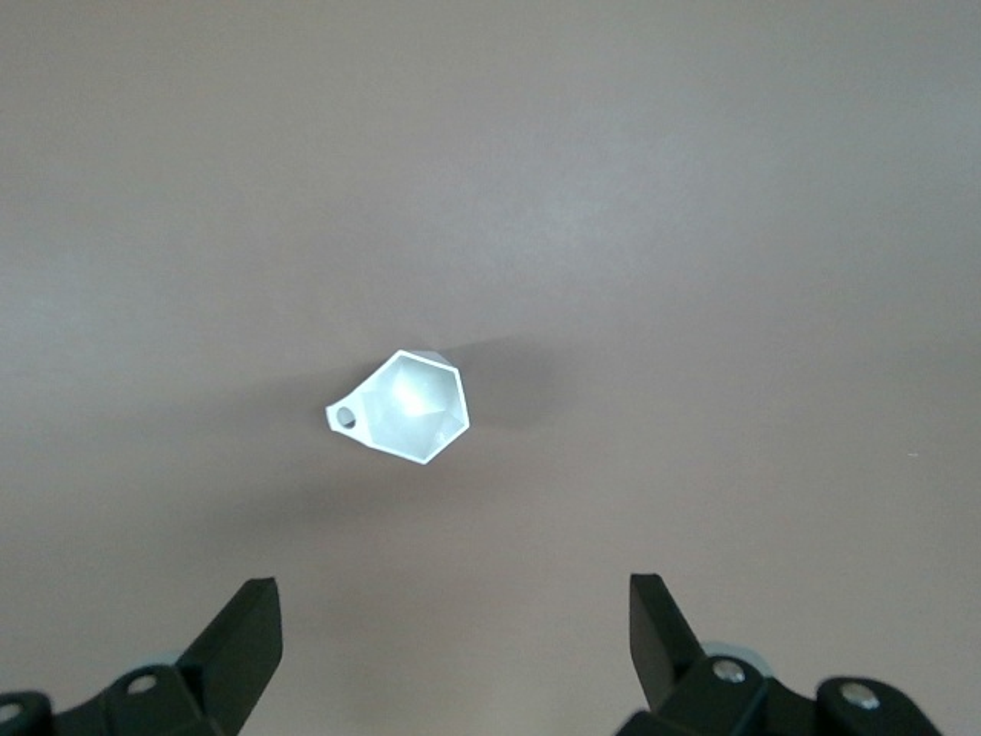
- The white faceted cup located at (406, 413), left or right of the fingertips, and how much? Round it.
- 6 cm left
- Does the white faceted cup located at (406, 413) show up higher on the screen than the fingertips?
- yes
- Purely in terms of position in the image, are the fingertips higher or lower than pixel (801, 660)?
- higher
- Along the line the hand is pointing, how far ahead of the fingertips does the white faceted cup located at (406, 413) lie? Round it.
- 36 cm
